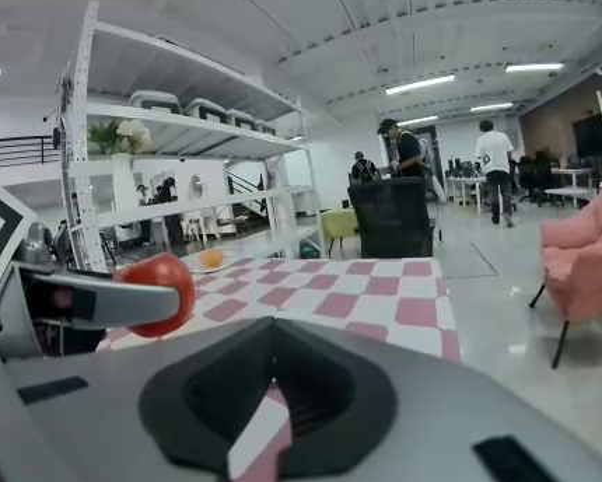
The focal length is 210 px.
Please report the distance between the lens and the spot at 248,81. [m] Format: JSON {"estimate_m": 1.24}
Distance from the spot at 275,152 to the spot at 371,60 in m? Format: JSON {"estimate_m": 2.61}
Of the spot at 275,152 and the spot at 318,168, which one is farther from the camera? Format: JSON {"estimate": "spot at 318,168"}
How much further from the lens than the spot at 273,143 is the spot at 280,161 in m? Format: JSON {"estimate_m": 0.75}
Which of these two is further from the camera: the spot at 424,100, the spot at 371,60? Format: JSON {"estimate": "spot at 424,100"}
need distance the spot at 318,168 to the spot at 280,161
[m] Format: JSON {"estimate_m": 3.10}
